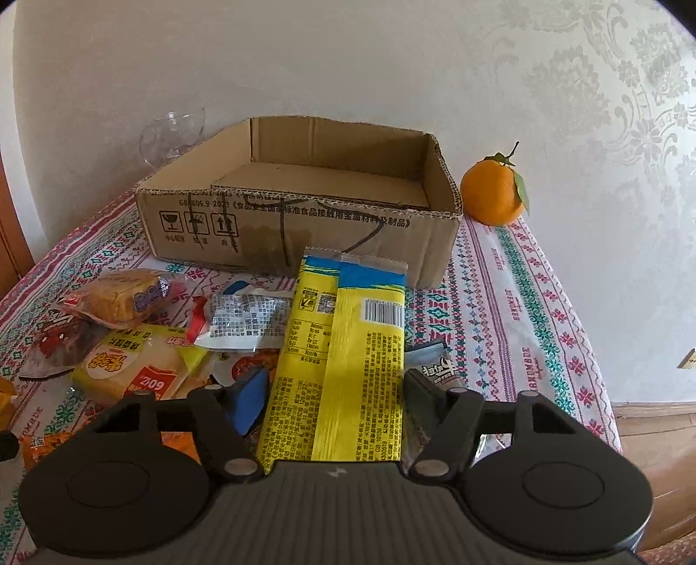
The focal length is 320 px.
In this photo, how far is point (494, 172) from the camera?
0.322 metres

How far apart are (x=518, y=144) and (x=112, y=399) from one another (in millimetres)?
517

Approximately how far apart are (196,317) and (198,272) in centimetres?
9.8

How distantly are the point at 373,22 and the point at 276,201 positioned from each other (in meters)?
0.320

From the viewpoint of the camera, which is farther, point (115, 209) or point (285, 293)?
point (115, 209)

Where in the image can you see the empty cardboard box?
[304, 226]

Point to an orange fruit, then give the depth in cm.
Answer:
[494, 193], 32.7 cm

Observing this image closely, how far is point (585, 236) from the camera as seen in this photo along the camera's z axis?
16.83 inches

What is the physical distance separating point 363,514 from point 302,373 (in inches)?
4.35

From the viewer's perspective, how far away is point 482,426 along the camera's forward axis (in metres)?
0.082

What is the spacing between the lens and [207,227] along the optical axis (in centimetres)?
22.4

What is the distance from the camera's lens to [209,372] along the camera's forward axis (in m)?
0.157

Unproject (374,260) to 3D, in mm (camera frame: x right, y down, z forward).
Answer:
(24, -25, 211)

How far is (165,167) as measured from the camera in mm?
246

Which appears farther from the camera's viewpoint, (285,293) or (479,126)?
(479,126)

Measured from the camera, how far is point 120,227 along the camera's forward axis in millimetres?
297

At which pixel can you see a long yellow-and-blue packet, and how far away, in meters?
[348, 356], 0.161 meters

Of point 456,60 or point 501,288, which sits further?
point 456,60

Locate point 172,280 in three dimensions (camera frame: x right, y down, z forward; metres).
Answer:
(-0.116, -0.012, 0.207)

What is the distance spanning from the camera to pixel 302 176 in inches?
15.17
